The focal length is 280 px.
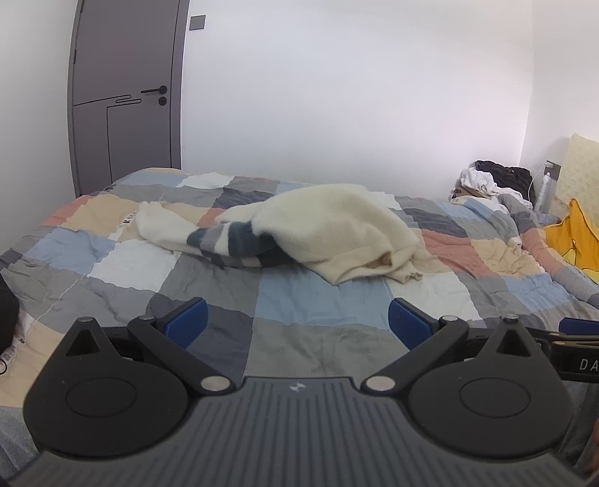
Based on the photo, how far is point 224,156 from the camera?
60.63 inches

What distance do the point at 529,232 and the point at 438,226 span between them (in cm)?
39.3

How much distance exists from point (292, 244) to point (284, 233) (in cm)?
3.0

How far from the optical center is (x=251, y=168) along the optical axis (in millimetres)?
1567

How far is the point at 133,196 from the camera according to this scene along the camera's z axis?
84.8cm

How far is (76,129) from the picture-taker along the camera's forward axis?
1439 millimetres

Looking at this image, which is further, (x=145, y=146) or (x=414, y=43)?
(x=145, y=146)

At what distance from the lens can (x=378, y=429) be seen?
0.149 ft

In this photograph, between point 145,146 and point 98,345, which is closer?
point 98,345

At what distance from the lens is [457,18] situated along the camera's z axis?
108.3cm

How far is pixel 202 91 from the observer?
1373 millimetres

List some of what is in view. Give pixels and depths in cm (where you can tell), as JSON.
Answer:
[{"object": "yellow cushion", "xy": [577, 236]}, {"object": "patchwork quilt", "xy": [318, 300], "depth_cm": 52.2}, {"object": "spray bottle", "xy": [545, 191]}, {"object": "grey door", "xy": [124, 94], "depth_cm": 135.6}]

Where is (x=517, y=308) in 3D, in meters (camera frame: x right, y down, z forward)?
(0.515, 0.169, 0.504)

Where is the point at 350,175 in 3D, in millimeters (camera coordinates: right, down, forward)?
(288, -345, 1566)

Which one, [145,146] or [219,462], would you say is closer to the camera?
[219,462]

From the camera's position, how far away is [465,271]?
639 millimetres

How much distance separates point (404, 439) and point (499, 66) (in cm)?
200.3

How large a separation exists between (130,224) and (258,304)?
45.8cm
